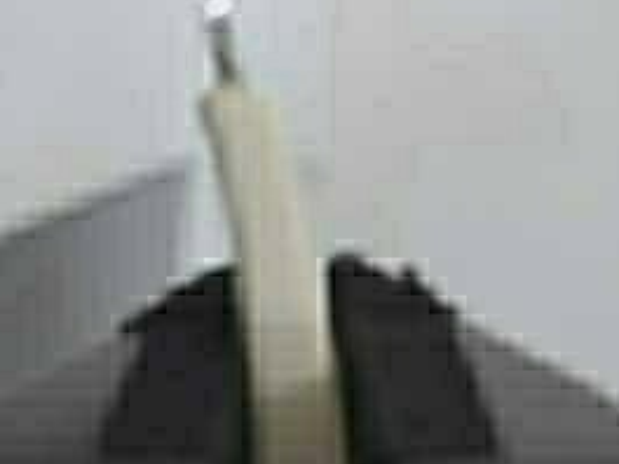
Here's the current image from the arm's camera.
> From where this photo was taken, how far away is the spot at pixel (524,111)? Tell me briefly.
Looks like 1.128 m.
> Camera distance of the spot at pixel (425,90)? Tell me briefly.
Its depth is about 1.128 m.
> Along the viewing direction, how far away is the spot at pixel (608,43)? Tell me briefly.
I'd say 1.120 m.
